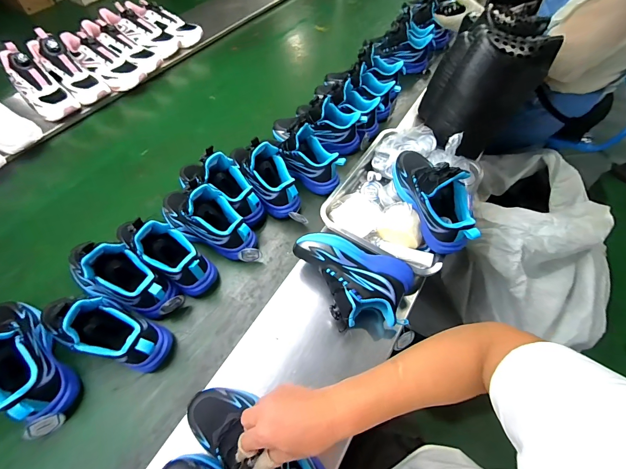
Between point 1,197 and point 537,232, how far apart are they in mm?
1410

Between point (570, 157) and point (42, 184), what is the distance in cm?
244.8

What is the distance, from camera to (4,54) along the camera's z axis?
778 millimetres

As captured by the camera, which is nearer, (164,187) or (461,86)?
(461,86)

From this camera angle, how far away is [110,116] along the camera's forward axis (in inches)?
36.92

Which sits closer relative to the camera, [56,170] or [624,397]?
[624,397]

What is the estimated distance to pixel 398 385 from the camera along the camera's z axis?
0.318m

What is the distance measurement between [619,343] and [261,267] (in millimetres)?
1534

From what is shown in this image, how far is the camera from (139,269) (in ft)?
1.801

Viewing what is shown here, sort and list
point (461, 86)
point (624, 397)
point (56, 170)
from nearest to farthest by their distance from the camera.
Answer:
point (624, 397), point (461, 86), point (56, 170)

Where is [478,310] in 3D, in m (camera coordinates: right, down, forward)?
(0.510, 0.234, 0.923)

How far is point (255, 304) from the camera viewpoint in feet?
1.930

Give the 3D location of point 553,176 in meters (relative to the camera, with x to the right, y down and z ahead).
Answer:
(0.888, -0.213, 1.104)

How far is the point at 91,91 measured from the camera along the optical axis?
2.880 ft

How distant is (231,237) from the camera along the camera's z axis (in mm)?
588

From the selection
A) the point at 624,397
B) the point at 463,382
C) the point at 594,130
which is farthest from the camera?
the point at 594,130

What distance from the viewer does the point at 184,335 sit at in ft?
1.830

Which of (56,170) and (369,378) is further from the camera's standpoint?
(56,170)

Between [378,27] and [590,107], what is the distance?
879 mm

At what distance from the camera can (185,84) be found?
106.1 cm

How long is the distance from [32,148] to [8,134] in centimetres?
5.2

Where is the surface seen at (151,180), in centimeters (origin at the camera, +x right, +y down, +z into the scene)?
(-43.0, -14.3, 79.5)

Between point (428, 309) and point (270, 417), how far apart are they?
0.888 meters
